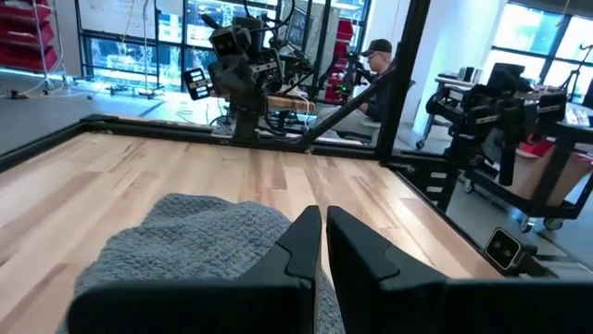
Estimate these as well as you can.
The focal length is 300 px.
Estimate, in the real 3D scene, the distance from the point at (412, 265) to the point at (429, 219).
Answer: 57.4 cm
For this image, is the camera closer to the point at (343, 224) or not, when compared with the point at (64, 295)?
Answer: yes
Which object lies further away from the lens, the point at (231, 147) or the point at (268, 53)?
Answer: the point at (231, 147)
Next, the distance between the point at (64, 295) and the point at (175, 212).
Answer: 12.9 cm
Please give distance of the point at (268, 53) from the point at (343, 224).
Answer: 62.7 cm
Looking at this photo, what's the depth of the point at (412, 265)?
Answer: 6.4 cm
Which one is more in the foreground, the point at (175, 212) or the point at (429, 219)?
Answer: the point at (175, 212)
